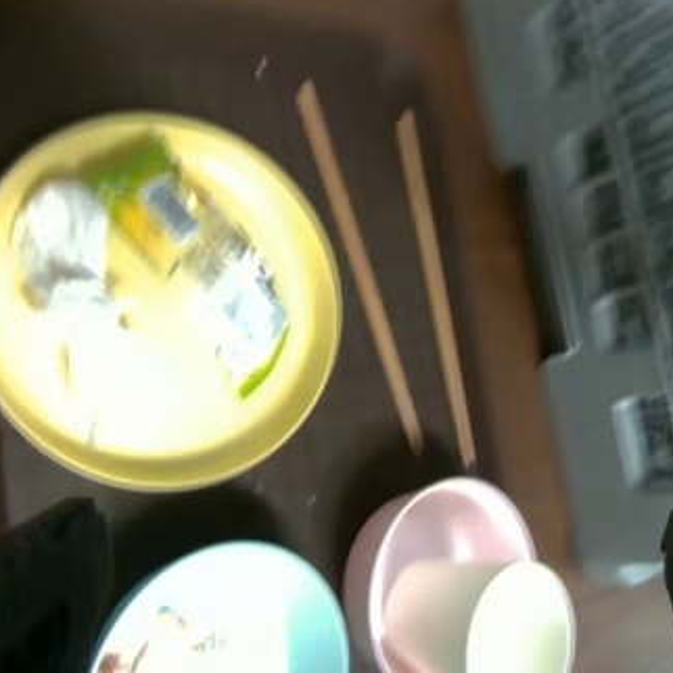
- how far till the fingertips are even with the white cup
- The forward distance from the fingertips along the approach axis to the white cup is 15 cm.
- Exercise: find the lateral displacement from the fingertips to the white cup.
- The side-to-side move that centers the gripper on the white cup is 4 cm to the right.
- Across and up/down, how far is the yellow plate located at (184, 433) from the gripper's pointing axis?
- The in-plane displacement from the gripper axis to the yellow plate located at (184, 433) amounts to 10 cm to the left and 14 cm down.
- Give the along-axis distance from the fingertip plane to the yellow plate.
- The axial distance from the jaws to the yellow plate is 21 cm.
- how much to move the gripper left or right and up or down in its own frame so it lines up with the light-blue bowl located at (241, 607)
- In the gripper's own frame, pointing the fingers straight at the light-blue bowl located at (241, 607) calls for a shift of 7 cm to the left and 21 cm down.
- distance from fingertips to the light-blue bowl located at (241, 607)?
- The distance separating the light-blue bowl from the fingertips is 28 cm.
